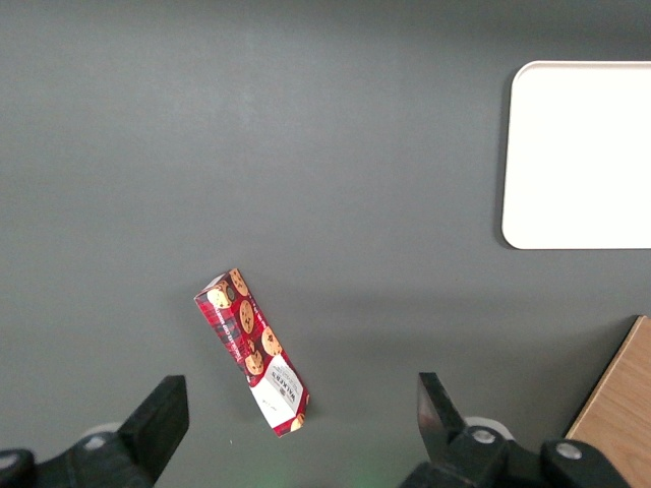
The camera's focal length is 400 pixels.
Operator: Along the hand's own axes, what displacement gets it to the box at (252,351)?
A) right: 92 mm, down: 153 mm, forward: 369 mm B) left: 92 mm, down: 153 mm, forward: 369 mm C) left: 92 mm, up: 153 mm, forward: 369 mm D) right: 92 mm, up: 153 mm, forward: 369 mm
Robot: B) left: 92 mm, down: 153 mm, forward: 369 mm
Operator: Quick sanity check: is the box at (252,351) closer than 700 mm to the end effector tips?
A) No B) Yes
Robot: B) Yes
